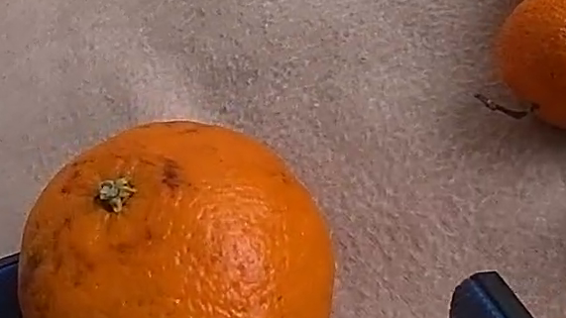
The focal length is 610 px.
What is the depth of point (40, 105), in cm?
21.6
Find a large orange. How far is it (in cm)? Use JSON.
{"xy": [175, 253], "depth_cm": 11.0}
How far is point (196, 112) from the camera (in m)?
0.189
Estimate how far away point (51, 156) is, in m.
0.203
